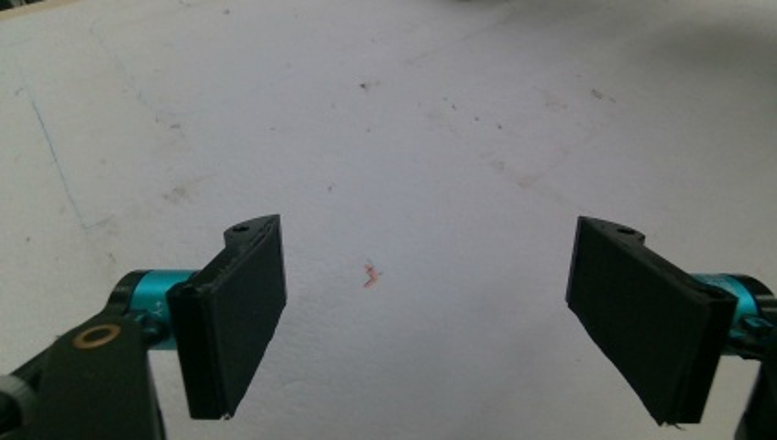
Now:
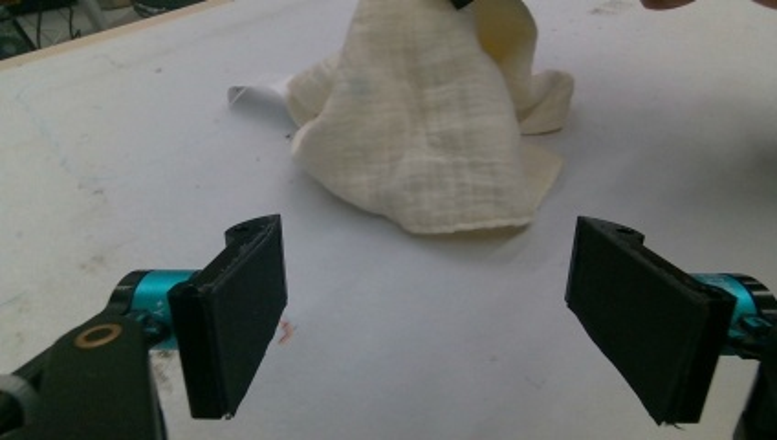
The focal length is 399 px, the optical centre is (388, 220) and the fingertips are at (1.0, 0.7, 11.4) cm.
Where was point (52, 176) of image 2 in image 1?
[129, 108]
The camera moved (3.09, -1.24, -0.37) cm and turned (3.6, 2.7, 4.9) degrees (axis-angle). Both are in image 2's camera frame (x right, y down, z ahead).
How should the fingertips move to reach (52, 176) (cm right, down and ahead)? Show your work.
Match in image 1: (129, 108)
Lens distortion: small
With the camera's turn undone = (129, 108) rotated by (-3.6, -2.7, -4.9) degrees = (98, 155)
Shift in x = 98 - 52 = 46 px
Pixels from centre = 98 - 388 = -290 px
Depth = (focal length * move right - pixels from centre * move ahead) / shift = (399 * 3.09 - (-290) * (-0.37)) / 46 = (1232.91 - 107.3) / 46 = 1125.61 / 46 = 24.5 cm
Right of the camera ≈ -20.9 cm
Down from the camera ≈ -2.7 cm
From the fingertips = (right, down, depth) - fingertips = (-20.9, -2.7, 24.5) - (1.0, 0.7, 11.4) = (-21.9, -3.4, 13.1) cm
Would closing now pinch that exact spot? no
